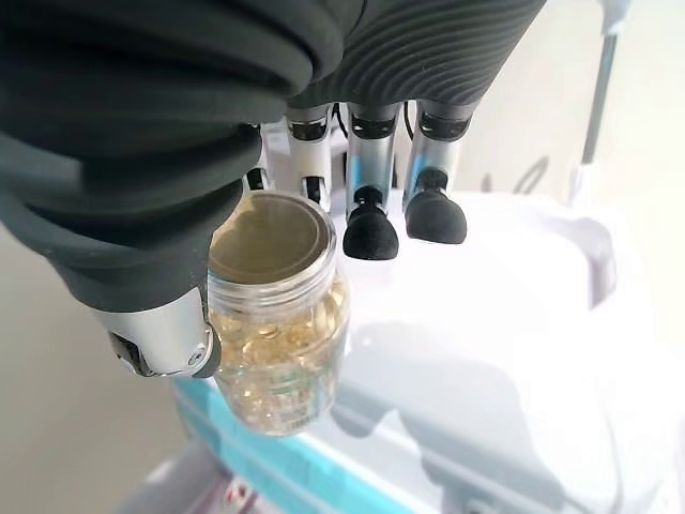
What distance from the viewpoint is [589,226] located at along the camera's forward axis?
1.722 feet

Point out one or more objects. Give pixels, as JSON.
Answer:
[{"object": "jar", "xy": [275, 332]}]

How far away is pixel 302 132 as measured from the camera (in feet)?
0.434
